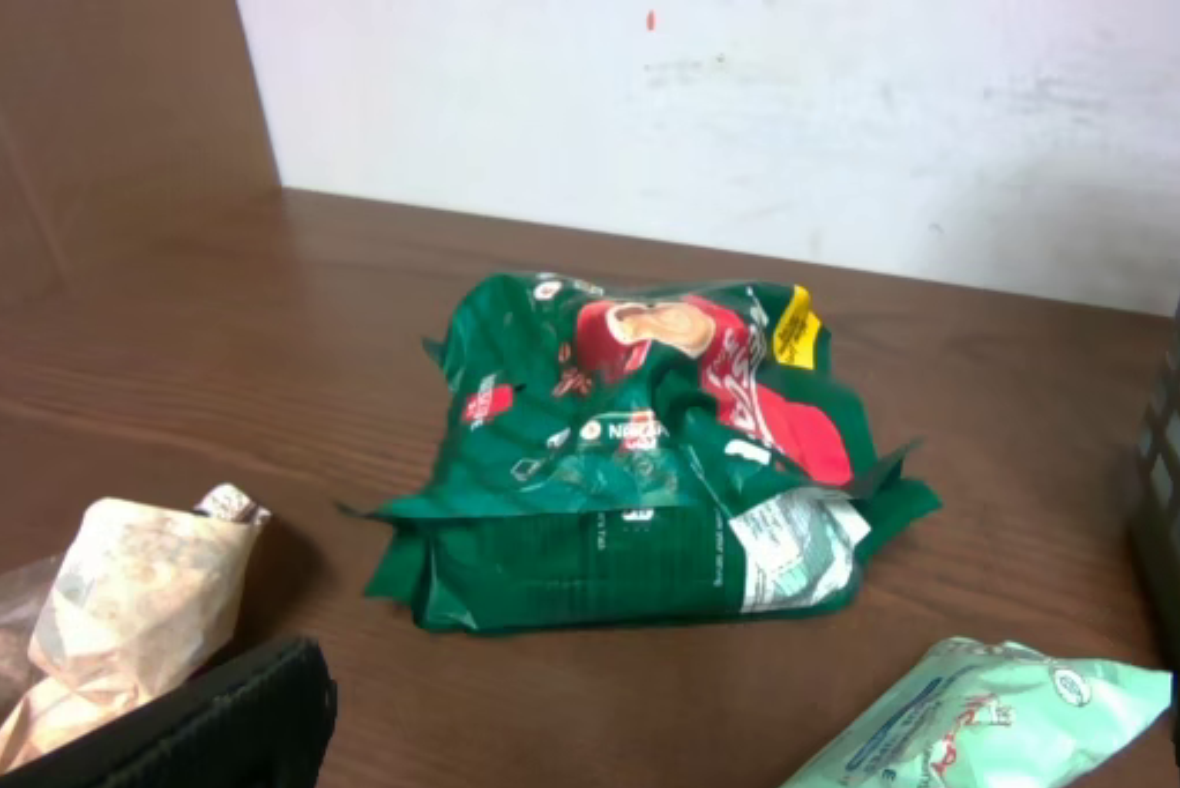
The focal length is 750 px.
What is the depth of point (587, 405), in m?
0.298
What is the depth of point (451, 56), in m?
0.610
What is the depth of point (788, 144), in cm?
58.0
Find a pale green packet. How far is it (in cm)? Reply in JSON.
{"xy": [964, 740], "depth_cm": 20.9}
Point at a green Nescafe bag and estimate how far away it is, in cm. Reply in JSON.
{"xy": [640, 451], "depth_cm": 27.6}
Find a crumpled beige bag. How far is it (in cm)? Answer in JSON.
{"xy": [121, 588], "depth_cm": 22.5}
